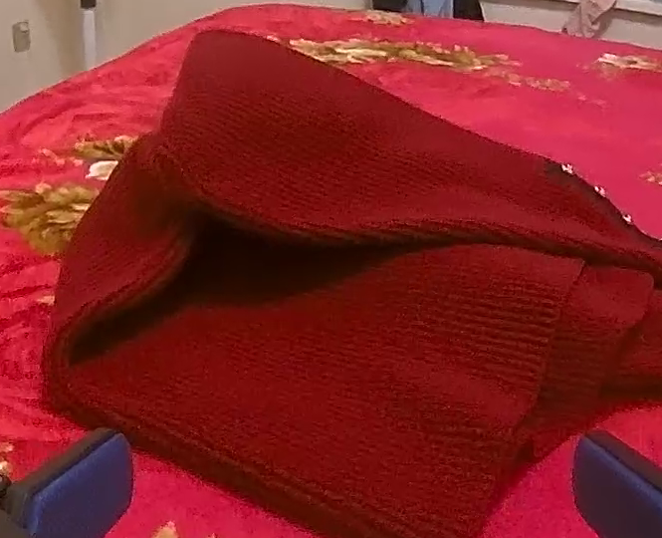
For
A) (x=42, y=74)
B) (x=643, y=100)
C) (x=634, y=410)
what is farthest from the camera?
(x=42, y=74)

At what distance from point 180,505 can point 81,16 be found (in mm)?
2082

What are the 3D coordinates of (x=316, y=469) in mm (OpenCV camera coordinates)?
(-7, 91, 329)

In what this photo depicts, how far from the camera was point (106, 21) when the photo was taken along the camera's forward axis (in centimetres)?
216.9

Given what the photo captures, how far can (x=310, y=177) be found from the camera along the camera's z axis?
0.474 m

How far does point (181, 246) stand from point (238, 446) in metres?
0.153

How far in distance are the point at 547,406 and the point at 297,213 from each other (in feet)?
0.619

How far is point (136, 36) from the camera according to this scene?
2194 mm

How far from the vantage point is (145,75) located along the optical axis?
104.1 centimetres

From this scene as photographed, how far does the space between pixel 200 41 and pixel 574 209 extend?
11.91 inches

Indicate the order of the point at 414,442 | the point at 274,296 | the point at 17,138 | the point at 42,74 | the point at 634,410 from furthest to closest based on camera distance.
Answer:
the point at 42,74
the point at 17,138
the point at 274,296
the point at 634,410
the point at 414,442

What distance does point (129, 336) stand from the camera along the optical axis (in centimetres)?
42.2

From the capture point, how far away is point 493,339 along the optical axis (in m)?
0.399

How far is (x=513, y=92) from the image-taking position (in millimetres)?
1053

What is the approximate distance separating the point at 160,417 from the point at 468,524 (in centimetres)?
15.8

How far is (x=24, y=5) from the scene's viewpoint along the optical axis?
2041 mm

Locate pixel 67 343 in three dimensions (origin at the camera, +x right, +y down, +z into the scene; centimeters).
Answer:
(-14.4, 4.0, 38.7)

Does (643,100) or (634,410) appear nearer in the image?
(634,410)

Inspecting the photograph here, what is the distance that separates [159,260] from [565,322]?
0.784 ft

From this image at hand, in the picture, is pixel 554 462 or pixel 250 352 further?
pixel 250 352

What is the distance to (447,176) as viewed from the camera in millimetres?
505

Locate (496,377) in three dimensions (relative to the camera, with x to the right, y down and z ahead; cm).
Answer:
(8.7, 5.7, 38.3)

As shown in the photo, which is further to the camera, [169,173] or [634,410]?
[169,173]
